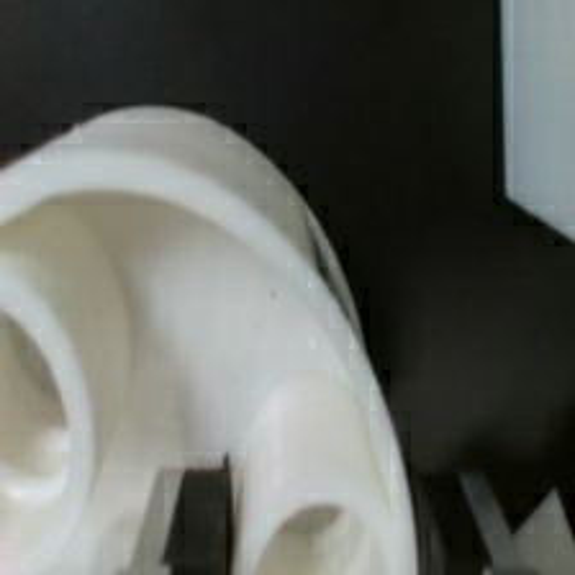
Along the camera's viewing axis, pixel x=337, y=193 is 3.6 in out.
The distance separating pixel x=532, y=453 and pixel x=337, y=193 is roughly 2.6 in.
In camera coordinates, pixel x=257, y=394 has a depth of 3.2 in.
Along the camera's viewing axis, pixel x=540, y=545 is 4.1 in out.
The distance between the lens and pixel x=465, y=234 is 3.7 in.
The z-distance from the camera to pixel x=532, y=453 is 4.2 in.
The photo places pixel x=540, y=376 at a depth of 4.0 in.
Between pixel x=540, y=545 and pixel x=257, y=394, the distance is 3.0 in.
